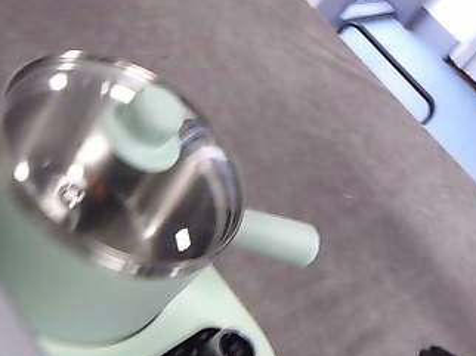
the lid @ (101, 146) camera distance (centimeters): 37.2
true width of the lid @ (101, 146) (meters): 0.152
